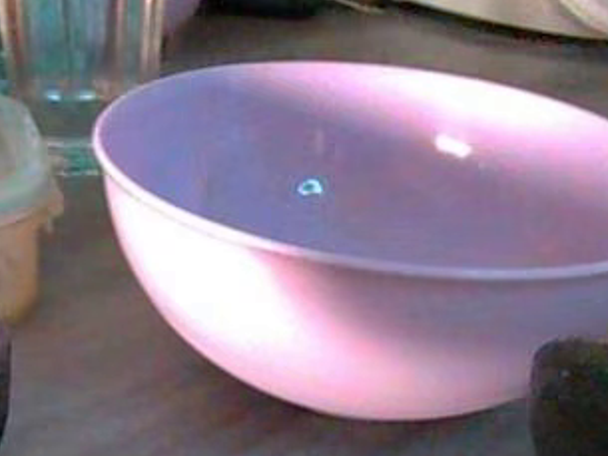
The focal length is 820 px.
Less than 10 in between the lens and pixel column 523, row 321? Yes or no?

Yes.

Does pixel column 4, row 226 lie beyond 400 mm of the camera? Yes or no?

No.

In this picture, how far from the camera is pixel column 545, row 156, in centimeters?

24.9

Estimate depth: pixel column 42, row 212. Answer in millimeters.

221

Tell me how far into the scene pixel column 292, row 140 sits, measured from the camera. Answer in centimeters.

26.8

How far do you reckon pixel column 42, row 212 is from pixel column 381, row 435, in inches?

4.3

